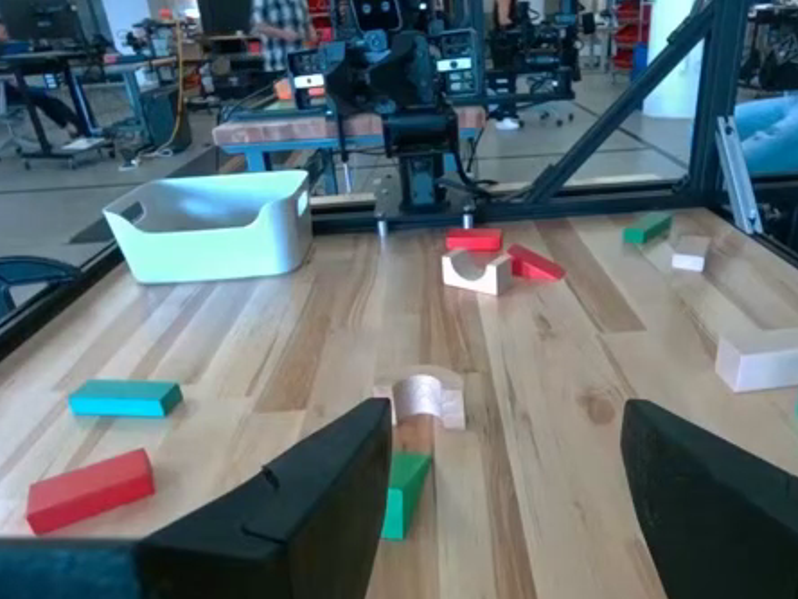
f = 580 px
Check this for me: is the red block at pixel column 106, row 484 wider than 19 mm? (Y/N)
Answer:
Y
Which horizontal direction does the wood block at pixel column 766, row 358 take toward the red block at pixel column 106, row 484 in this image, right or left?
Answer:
Left
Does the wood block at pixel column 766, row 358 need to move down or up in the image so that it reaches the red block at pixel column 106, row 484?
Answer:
Down
